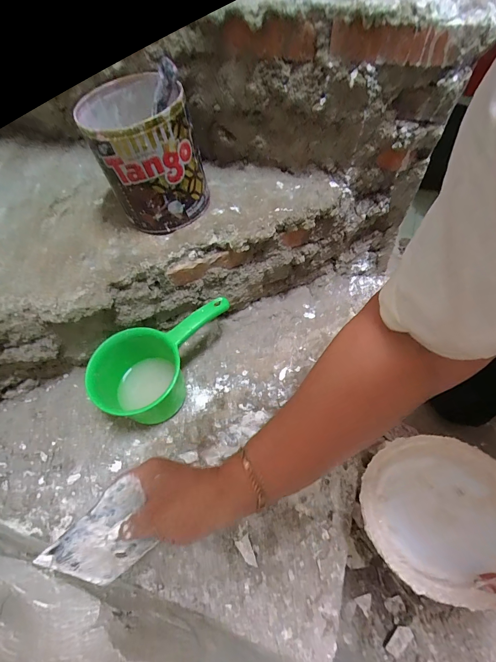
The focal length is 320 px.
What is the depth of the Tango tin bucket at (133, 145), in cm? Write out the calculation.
Opposite edges: (117, 78), (181, 228)
Real size ≈ 25.1 cm
Apparent size = √((181 - 117)² + (228 - 78)²) = 163 px
Depth = focal length × real size / apparent size = 320 × 25.1 / 163 = 49.3 cm
